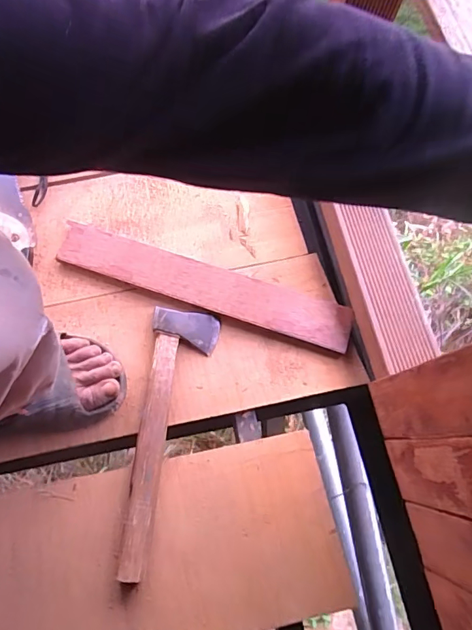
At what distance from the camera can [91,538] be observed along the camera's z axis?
521 millimetres

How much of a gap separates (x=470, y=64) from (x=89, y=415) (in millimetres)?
504

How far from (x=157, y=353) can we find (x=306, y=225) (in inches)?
10.91

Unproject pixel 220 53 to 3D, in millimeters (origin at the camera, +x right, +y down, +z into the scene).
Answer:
(-7, -110, 180)

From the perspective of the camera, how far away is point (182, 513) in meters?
0.527

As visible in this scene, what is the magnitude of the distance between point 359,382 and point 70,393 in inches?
14.21

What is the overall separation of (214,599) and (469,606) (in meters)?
0.249

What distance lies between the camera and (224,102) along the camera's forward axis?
0.608 ft

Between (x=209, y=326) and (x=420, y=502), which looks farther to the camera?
(x=209, y=326)

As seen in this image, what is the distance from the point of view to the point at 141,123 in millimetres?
180

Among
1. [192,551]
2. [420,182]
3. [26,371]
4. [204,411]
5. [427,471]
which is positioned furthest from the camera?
[204,411]

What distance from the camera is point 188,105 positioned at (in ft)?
0.594

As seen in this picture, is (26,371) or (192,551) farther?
(192,551)

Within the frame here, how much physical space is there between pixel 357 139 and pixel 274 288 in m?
0.408

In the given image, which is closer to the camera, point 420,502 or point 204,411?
point 420,502

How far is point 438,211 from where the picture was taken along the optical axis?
26.4 cm

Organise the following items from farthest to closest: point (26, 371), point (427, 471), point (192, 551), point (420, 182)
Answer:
point (192, 551) → point (427, 471) → point (26, 371) → point (420, 182)

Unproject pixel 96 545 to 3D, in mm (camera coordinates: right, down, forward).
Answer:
(-163, 263, 518)

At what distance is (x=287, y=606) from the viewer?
1.682ft

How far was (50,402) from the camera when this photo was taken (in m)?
0.509

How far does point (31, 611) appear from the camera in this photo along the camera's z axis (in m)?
0.500

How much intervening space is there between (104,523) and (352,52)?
53.1cm

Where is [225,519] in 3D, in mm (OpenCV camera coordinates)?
(-14, 235, 532)
